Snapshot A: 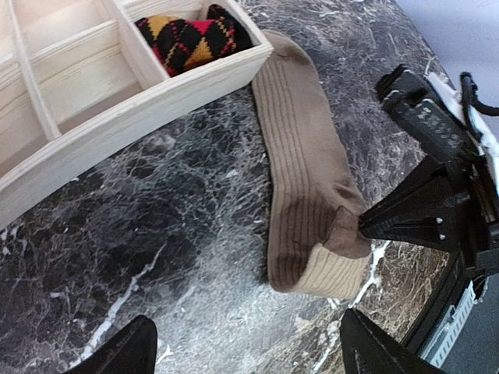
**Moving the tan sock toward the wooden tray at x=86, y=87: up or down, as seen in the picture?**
up

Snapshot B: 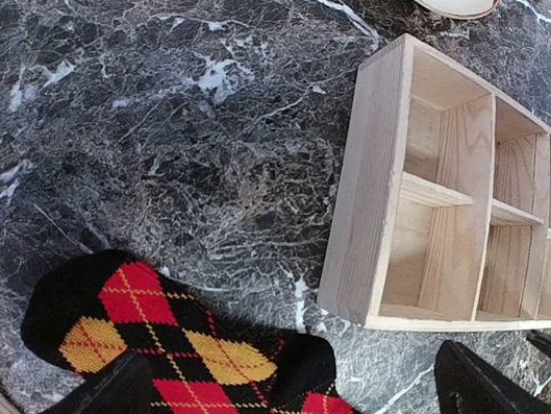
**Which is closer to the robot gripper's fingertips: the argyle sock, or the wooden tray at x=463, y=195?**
the argyle sock

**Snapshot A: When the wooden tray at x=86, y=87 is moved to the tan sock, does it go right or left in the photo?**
right

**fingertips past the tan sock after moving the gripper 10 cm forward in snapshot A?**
yes

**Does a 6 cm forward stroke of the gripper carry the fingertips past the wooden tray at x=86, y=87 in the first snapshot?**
no

